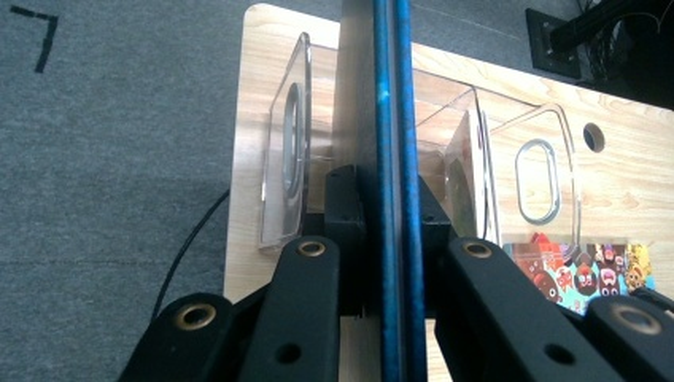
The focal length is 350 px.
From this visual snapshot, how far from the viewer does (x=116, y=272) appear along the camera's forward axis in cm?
83.8

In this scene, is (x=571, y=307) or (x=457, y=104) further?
(x=571, y=307)

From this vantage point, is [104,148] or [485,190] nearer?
[485,190]

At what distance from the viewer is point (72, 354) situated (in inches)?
30.59

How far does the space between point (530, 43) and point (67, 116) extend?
1.793 metres

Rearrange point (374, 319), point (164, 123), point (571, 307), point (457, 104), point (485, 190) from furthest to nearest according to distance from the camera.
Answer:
point (164, 123) > point (571, 307) > point (457, 104) > point (485, 190) > point (374, 319)

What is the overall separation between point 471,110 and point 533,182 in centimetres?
23.8

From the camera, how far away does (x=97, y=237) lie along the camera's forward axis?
83.8 cm

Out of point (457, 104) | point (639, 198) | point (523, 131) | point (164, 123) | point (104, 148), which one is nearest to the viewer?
point (457, 104)

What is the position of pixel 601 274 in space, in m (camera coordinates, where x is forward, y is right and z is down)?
(0.462, 0.361, 0.114)

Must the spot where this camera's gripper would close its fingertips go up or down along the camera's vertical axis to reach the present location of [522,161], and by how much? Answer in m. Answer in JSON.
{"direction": "up", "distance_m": 0.035}

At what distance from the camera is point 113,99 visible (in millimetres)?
913

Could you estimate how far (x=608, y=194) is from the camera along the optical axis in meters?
0.535

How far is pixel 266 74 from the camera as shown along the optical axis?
0.368 meters

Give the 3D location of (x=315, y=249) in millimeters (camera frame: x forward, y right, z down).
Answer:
(77, -4, 13)

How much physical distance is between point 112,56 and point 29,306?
65.2 centimetres

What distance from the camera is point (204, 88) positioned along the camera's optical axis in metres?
1.005

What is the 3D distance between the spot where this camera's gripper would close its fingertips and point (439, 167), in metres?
0.334

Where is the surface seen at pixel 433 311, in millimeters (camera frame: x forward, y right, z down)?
(81, 23, 29)

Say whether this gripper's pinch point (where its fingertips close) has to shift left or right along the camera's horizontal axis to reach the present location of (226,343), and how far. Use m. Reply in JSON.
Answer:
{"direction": "left", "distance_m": 0.028}

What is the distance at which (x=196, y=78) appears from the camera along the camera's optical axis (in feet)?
3.291

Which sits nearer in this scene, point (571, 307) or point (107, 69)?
point (571, 307)

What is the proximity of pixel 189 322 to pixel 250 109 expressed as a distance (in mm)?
320

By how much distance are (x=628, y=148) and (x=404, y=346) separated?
70.8 centimetres

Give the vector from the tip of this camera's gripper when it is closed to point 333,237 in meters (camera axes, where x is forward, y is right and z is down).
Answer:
(-0.029, -0.011, 0.005)

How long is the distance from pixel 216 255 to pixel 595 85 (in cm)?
180.0

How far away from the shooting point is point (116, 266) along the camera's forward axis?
84.0cm
